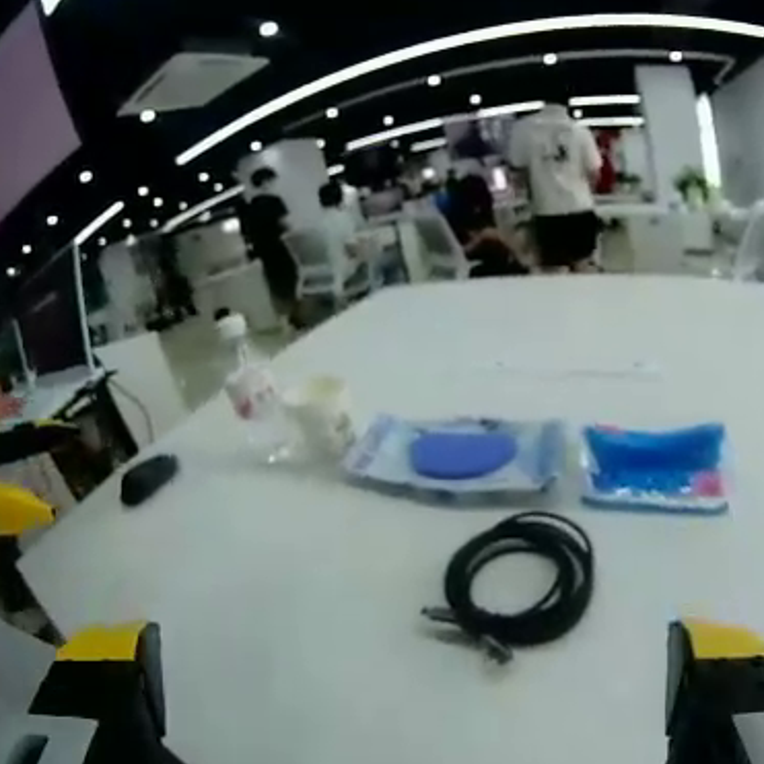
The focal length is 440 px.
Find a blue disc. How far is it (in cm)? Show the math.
Pixel: (439, 456)
Endpoints: (410, 456), (513, 456)
Span in the image = 513 - 410 = 103 px
True span ≈ 10.1 cm
Depth = focal length * true span / span in the image = 440 * 10.1 / 103 = 43.1 cm
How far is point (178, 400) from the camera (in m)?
2.014
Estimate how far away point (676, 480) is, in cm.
31.7
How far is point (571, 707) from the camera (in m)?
0.199
